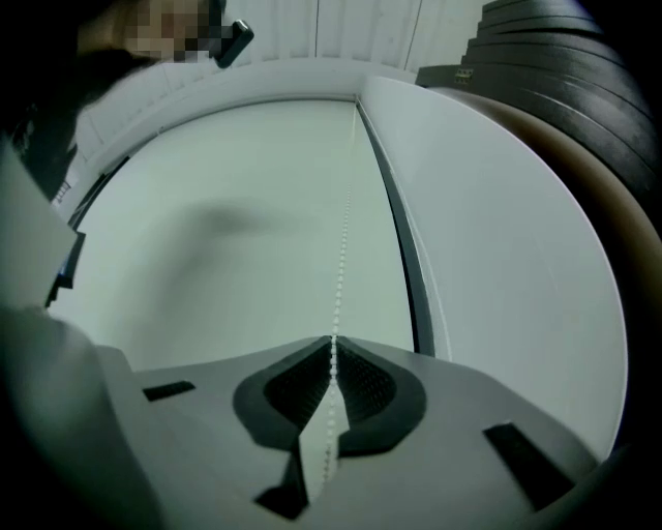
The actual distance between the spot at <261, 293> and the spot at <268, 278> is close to 2.6 centimetres.
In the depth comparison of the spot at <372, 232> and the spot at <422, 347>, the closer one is the spot at <422, 347>.
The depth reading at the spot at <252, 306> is 21.9 centimetres.
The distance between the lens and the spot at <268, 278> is 24.1 centimetres.
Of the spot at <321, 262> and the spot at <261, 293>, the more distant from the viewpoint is the spot at <321, 262>.
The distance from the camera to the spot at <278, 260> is 25.7 centimetres.
